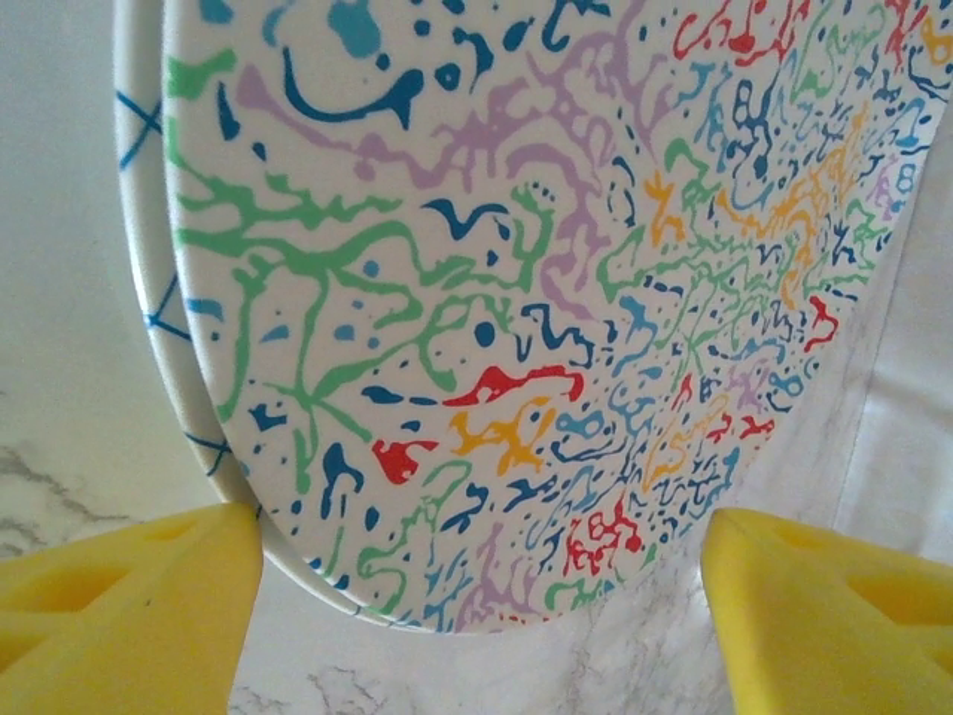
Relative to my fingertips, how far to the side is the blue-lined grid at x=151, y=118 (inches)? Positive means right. -1.4
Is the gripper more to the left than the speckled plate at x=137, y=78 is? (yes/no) no
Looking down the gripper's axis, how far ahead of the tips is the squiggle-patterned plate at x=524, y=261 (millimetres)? 37
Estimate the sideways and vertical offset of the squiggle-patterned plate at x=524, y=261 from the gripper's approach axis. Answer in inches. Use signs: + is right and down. [0.3, -1.3]
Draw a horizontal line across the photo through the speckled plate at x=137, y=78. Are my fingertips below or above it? below
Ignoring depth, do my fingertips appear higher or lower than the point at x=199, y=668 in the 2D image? higher
